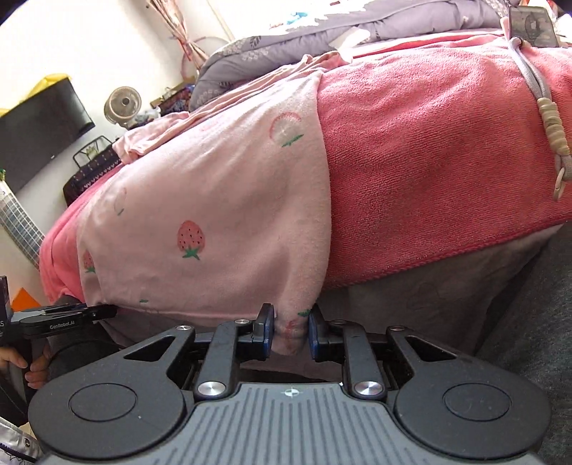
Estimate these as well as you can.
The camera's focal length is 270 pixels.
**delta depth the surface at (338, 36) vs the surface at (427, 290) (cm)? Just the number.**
64.7

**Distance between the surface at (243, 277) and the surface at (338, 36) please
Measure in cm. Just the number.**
106.1

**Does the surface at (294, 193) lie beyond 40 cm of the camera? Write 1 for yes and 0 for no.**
0

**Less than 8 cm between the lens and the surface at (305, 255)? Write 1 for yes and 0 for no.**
0

